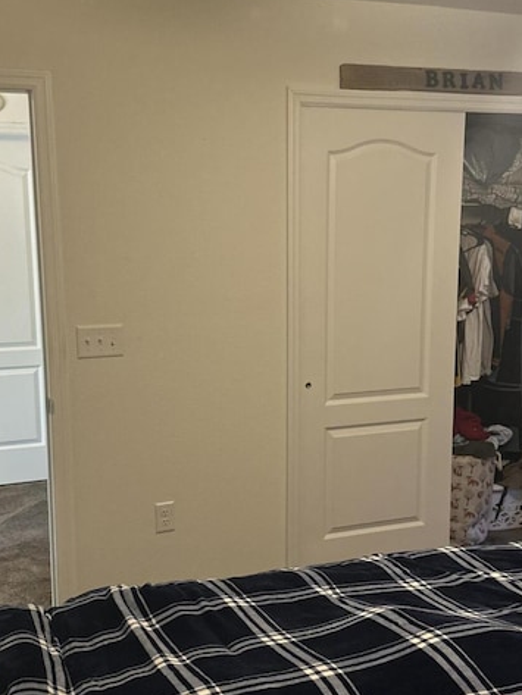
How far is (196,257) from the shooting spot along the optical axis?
321 cm

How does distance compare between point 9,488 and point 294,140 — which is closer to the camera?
point 294,140

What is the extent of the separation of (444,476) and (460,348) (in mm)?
638

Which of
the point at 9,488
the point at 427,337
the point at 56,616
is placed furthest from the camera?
the point at 9,488

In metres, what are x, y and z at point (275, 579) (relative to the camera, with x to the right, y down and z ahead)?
(0.04, 0.57, 2.11)

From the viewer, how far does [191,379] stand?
10.7 feet

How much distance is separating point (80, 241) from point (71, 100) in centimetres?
48

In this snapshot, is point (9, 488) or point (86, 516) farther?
point (9, 488)

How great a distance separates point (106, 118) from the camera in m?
3.02

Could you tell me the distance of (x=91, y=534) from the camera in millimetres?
3211

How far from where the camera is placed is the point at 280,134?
10.7 feet

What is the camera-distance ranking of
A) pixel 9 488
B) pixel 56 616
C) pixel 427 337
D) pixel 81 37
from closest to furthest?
pixel 56 616 → pixel 81 37 → pixel 427 337 → pixel 9 488

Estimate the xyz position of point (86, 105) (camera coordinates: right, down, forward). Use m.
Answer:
(-0.60, -0.84, 3.00)

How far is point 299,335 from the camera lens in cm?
340

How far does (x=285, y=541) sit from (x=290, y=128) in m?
1.64

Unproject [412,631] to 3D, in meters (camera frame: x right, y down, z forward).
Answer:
(0.31, 0.57, 1.73)

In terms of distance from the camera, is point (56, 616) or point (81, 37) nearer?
point (56, 616)

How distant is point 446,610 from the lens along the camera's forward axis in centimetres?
189

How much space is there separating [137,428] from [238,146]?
112 centimetres

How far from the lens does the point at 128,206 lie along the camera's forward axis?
309 cm

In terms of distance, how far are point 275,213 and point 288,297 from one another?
12.9 inches

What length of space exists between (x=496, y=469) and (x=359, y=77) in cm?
201

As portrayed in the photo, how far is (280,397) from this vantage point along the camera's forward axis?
3403 millimetres
